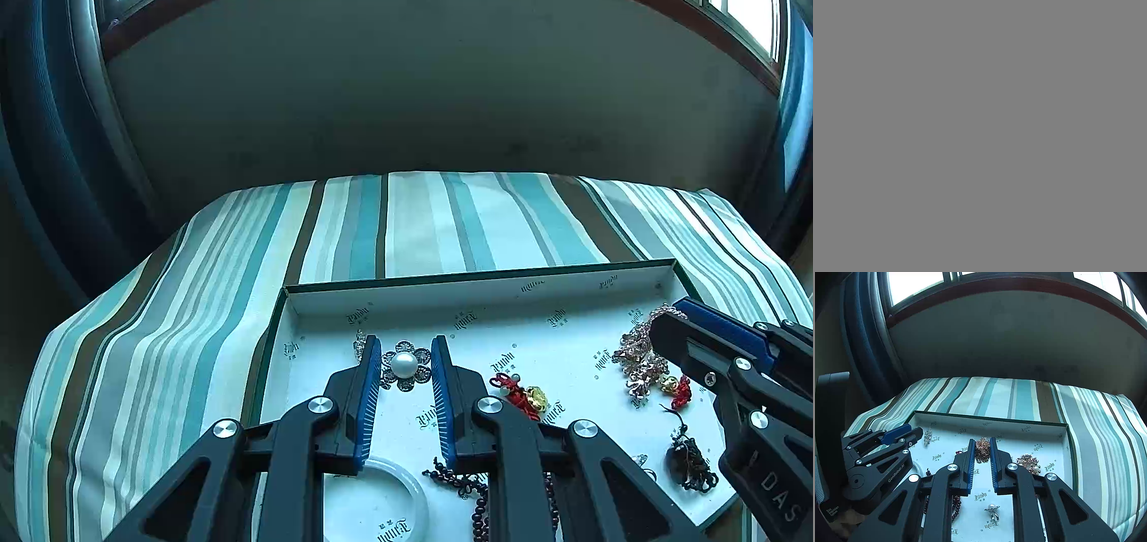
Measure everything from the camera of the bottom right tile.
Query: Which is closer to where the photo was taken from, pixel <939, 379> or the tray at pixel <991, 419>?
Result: The tray at pixel <991, 419>.
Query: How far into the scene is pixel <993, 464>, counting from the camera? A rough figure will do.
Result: 3 inches.
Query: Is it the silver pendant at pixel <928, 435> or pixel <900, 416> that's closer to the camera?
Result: The silver pendant at pixel <928, 435>.
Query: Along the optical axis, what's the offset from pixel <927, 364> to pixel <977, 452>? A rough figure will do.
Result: -22 inches.
